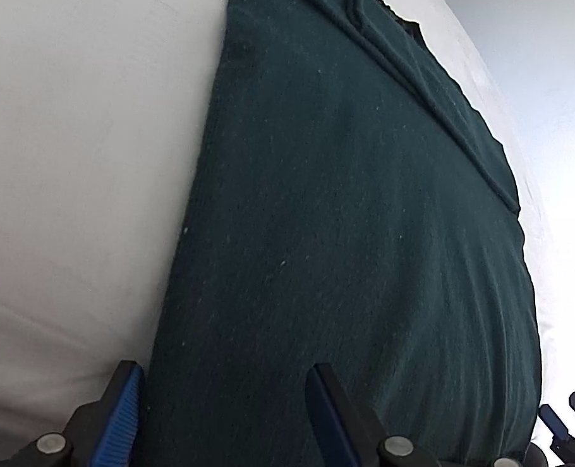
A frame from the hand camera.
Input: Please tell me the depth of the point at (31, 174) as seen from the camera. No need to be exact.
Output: From the viewpoint of this photo, the point at (31, 174) is 10 cm away.
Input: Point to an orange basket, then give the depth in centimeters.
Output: This image doesn't seem to have an orange basket in it.
